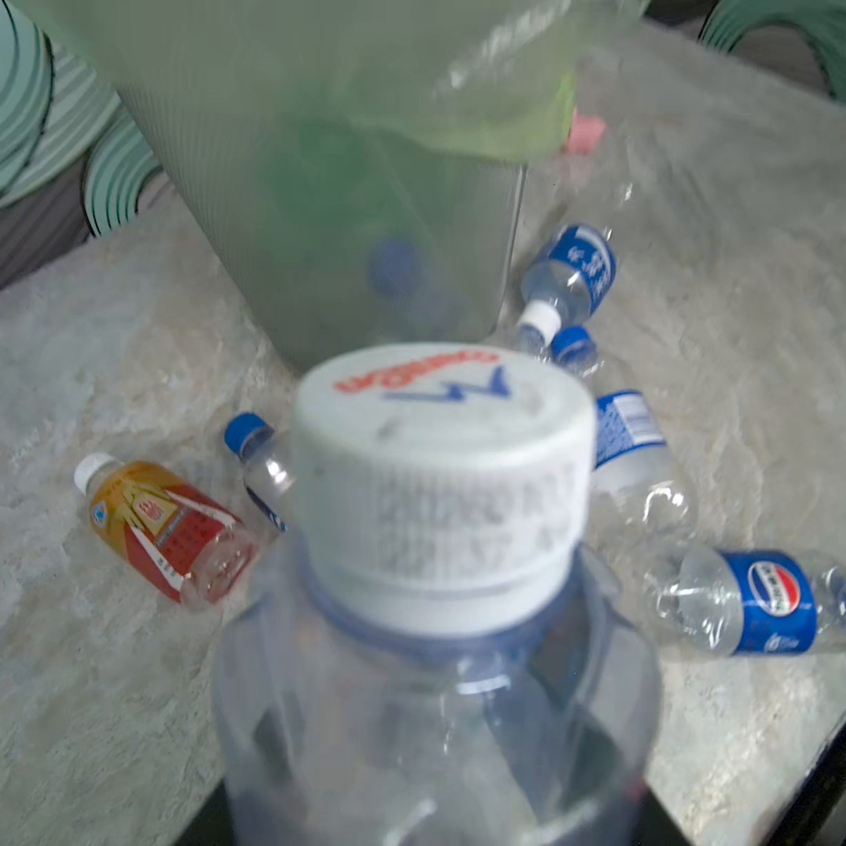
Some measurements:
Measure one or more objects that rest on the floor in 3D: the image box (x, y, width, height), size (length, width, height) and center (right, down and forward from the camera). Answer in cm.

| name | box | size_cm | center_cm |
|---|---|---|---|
| orange labeled bottle | [74, 453, 184, 157] | [13.2, 5.5, 5.7] | [-17.9, 6.4, 32.5] |

